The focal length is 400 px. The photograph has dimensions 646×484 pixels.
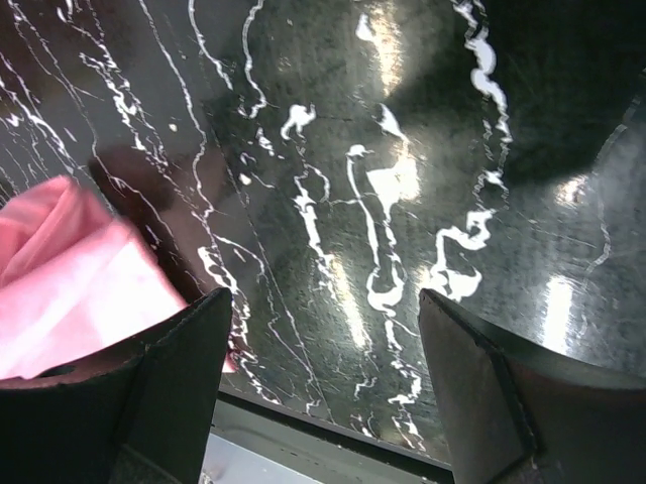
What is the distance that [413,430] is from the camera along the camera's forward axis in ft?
0.999

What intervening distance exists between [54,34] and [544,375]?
27.1cm

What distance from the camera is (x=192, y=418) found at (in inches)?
4.23

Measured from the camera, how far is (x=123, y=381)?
72 mm

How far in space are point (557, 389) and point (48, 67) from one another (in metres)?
0.291

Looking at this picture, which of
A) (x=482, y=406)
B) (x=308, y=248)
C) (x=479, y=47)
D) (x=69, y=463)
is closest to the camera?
(x=69, y=463)

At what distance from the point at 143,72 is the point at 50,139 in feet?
0.434

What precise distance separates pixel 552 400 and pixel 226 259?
0.773ft

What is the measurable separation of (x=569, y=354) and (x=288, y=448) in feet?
1.207

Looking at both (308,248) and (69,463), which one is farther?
(308,248)

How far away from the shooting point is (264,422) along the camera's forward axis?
17.58 inches

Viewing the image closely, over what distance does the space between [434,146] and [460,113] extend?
0.016 m

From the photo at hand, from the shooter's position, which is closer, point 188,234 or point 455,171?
point 455,171

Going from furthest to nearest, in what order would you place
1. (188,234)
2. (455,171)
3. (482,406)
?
(188,234) → (455,171) → (482,406)

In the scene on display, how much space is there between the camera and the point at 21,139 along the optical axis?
298mm

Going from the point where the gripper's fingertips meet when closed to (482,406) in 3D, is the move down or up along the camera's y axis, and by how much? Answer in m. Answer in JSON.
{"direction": "down", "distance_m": 0.017}

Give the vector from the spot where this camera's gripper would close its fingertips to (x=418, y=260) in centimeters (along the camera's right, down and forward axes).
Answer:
(4.7, -1.2, 4.5)

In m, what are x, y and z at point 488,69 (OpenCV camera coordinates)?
(0.053, -0.058, 0.129)

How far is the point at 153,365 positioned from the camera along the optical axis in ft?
0.275

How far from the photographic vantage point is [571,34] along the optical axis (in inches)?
4.48

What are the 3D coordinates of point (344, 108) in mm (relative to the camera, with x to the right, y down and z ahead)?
(7, -56, 161)

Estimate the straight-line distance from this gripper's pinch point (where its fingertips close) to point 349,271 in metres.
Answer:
0.075

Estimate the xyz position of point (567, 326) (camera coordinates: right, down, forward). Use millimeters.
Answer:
(110, 36, 178)

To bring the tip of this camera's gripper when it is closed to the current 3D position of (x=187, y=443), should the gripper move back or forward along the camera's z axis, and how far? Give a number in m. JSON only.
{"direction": "back", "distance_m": 0.046}

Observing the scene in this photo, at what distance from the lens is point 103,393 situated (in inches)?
2.58

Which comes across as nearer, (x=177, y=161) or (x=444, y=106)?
(x=444, y=106)

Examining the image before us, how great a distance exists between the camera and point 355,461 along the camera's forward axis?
1.291ft
